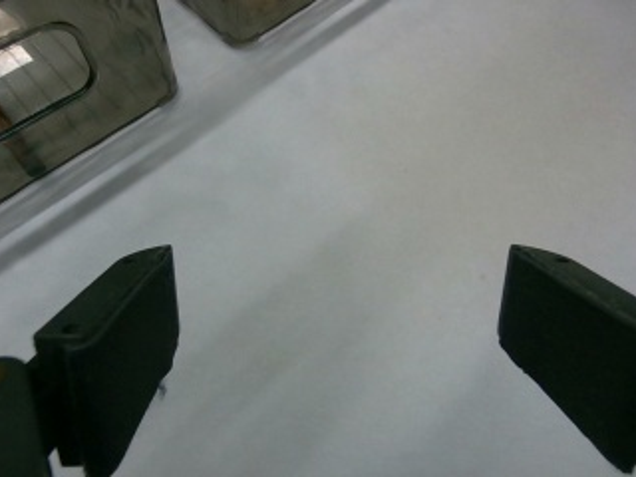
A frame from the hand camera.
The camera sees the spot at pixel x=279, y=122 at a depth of 0.20 metres.
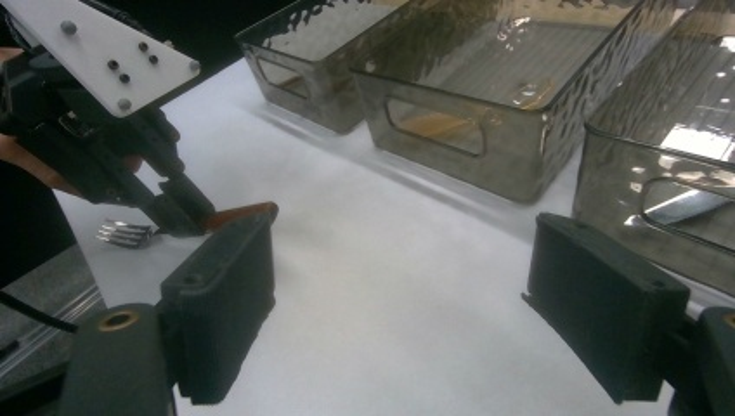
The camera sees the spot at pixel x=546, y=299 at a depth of 0.09 metres.
